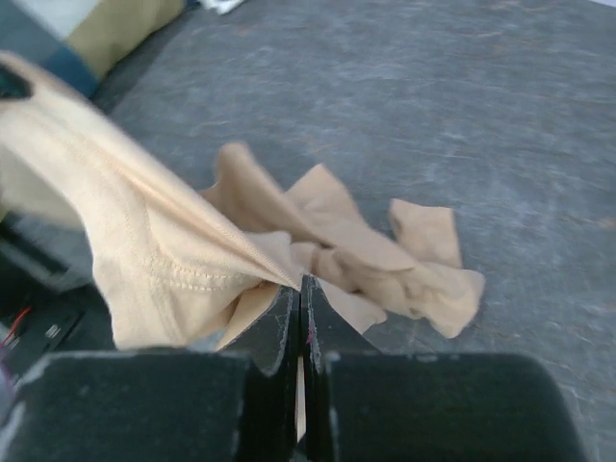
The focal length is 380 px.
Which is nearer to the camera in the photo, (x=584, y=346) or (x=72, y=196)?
(x=72, y=196)

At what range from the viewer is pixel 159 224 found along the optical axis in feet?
0.589

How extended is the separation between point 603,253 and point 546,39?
316 millimetres

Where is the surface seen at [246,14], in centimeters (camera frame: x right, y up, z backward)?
(-9.6, 35.2, -60.5)

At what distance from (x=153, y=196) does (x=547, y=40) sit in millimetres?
600

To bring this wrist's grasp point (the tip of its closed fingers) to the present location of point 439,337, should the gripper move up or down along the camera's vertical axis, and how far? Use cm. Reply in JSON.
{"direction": "down", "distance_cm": 9.6}

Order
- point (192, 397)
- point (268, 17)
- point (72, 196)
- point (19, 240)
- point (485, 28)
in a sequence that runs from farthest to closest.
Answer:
point (268, 17), point (485, 28), point (19, 240), point (72, 196), point (192, 397)

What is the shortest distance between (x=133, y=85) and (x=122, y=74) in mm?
31

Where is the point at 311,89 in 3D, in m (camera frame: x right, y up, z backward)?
(0.008, 0.207, -0.543)

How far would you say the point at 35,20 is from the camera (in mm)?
456

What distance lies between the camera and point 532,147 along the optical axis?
18.80 inches

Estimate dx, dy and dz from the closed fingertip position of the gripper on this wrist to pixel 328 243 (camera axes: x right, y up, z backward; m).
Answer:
(0.025, 0.008, -0.246)

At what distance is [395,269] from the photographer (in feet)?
1.239

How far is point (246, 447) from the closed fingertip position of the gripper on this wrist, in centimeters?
11.1

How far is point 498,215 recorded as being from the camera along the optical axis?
0.453 meters

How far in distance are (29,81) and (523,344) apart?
493 millimetres

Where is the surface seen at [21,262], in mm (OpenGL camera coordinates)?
(-373, -40, -488)

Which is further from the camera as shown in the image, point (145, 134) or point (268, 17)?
point (268, 17)

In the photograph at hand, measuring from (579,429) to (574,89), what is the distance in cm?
41.9

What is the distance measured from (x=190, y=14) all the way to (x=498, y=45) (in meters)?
0.485

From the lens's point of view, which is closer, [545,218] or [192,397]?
[192,397]

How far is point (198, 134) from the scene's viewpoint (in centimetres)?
53.6

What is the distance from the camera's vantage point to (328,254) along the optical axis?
384 mm

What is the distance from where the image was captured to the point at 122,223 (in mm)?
180

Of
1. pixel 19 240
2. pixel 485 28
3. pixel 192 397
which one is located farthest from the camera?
pixel 485 28

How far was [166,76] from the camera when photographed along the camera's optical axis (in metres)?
0.579

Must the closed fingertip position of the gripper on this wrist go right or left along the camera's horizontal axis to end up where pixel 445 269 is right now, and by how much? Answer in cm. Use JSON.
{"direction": "right", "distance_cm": 15.0}
